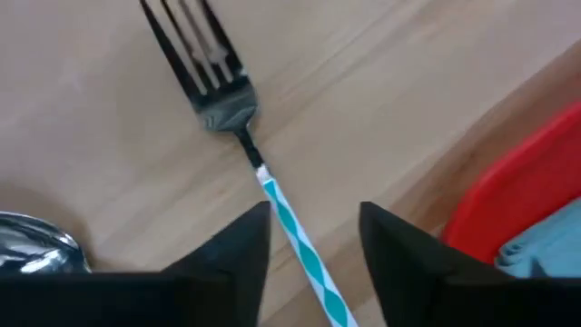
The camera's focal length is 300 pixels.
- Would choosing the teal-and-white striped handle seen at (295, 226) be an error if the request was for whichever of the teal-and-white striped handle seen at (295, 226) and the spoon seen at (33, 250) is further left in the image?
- yes
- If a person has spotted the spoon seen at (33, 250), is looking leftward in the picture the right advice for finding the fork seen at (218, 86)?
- no
